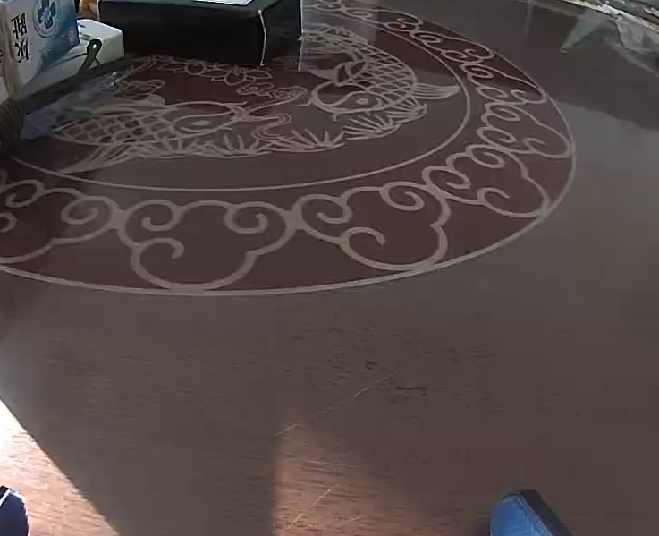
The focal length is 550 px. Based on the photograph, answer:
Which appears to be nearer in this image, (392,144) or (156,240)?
(156,240)

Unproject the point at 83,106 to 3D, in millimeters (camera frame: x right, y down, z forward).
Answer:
(-114, -80, 237)

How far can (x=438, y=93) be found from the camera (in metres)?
0.27

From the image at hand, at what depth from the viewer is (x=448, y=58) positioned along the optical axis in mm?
316

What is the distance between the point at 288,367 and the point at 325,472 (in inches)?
1.23

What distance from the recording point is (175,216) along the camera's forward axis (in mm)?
180

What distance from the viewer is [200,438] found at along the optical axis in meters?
0.12

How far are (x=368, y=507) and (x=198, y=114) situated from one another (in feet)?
0.60

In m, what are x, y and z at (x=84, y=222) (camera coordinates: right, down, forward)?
(-0.083, -0.017, 0.175)

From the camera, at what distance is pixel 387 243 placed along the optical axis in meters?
0.18

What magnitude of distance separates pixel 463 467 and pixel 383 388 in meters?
0.03

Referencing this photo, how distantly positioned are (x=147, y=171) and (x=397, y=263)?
9.9cm

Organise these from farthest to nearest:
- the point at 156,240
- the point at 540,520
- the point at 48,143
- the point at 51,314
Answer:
the point at 48,143, the point at 156,240, the point at 51,314, the point at 540,520

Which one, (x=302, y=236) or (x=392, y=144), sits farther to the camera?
(x=392, y=144)

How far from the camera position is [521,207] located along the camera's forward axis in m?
0.21

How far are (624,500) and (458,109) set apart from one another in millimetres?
198

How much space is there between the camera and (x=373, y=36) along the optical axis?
1.086 ft

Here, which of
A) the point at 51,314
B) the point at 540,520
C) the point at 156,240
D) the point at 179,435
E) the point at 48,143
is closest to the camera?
the point at 540,520

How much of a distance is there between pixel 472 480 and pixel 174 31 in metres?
0.26

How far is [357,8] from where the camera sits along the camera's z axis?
37.6 centimetres

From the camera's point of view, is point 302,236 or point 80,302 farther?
point 302,236

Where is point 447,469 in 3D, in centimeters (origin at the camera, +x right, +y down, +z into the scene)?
(2.9, 4.7, 12.4)

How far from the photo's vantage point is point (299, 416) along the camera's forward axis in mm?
130
